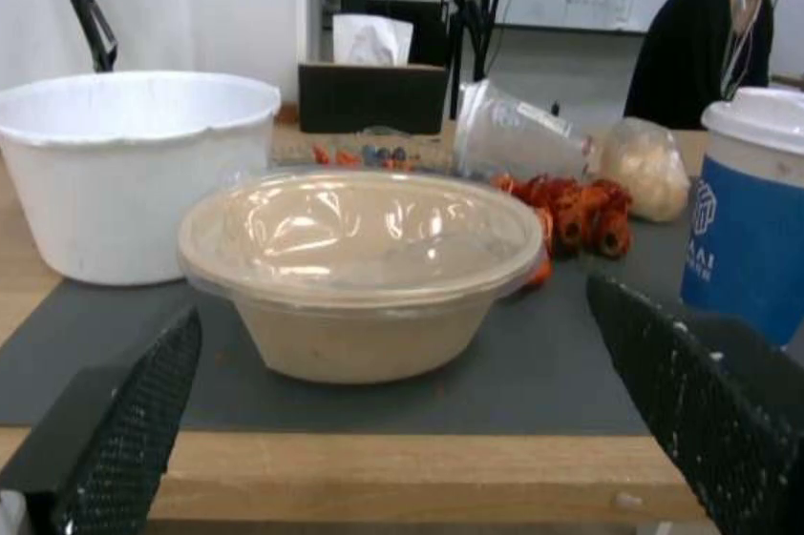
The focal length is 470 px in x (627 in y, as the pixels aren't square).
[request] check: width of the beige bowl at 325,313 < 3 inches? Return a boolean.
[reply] false
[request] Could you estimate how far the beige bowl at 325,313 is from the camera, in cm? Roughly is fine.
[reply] 20 centimetres
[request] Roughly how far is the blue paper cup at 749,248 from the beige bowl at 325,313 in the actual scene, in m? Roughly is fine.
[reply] 0.26 metres
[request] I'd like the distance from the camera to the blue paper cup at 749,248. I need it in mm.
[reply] 272 millimetres
